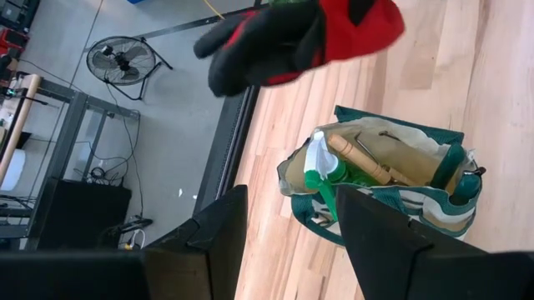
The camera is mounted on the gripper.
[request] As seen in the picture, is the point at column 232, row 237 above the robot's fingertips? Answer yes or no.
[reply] no
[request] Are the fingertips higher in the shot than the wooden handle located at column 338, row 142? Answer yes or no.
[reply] no
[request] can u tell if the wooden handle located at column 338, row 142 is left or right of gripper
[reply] right
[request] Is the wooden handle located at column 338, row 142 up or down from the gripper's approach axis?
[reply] down
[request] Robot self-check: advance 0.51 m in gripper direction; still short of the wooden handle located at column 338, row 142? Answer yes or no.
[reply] no
